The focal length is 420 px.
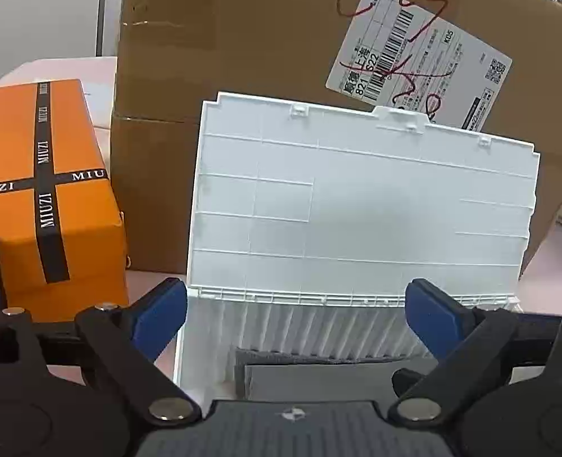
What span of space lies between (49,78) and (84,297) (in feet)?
2.052

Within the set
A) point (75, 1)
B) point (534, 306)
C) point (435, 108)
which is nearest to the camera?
point (435, 108)

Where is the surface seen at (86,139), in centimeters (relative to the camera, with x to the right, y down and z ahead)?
(-15.4, -6.7, 30.4)

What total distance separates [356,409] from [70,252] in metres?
0.206

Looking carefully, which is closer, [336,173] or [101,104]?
[336,173]

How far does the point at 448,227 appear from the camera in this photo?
233 mm

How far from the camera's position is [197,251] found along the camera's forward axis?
8.44 inches

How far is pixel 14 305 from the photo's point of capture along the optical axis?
0.215m

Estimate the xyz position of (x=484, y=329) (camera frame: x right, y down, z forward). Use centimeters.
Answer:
(4.6, 2.4, 8.8)

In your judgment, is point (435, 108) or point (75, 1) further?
point (75, 1)

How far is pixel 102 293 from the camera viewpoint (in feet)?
0.818

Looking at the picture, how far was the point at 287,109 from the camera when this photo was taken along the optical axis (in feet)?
0.670

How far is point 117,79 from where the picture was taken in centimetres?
24.7

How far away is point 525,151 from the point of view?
22.9 centimetres

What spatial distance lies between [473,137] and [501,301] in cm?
11.0

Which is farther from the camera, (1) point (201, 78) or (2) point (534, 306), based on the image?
(2) point (534, 306)

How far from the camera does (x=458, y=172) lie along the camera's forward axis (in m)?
0.226

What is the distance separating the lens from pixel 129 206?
0.997 ft

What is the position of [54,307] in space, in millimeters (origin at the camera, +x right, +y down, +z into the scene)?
(-141, 52, 235)

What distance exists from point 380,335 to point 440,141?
0.116 meters

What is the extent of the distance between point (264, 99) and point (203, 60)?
0.243ft

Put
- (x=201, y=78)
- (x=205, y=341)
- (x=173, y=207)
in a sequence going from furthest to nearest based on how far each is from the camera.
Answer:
(x=173, y=207), (x=201, y=78), (x=205, y=341)

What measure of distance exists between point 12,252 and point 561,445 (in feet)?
0.803
